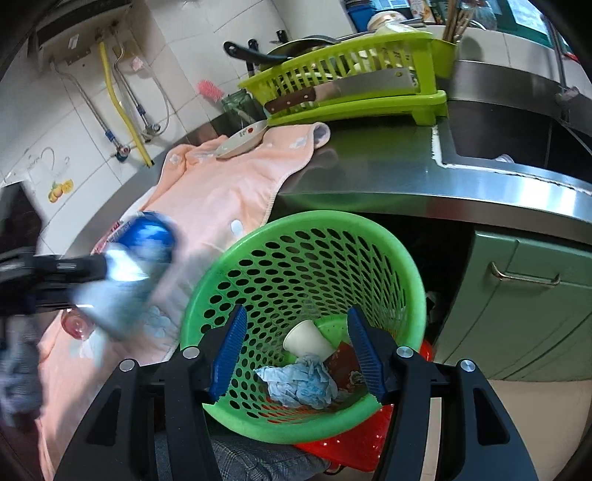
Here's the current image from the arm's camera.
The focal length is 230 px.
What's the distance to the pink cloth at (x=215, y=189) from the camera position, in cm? Approximately 40.4 cm
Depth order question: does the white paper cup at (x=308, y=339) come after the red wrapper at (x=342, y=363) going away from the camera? Yes
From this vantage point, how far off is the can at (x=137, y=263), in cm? Approximately 14.1 cm
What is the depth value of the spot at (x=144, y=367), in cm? Approximately 6.7 cm
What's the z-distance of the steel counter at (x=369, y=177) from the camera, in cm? Approximately 26.3 cm
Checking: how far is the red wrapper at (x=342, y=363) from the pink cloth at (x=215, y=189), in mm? Approximately 379 mm
